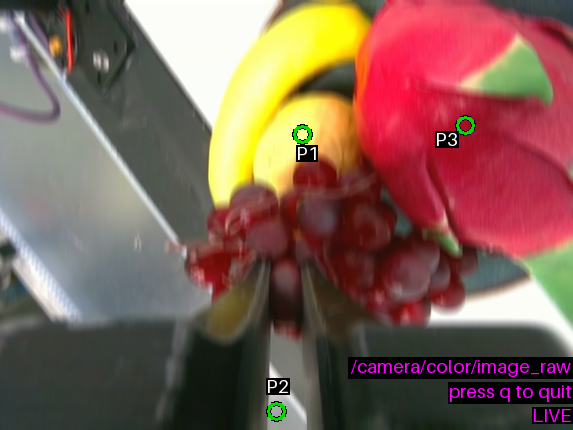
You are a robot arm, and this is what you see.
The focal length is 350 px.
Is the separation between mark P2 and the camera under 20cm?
nope
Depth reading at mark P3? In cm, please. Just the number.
11.8
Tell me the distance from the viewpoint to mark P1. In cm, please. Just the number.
18.2
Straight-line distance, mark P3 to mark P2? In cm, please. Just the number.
40.7
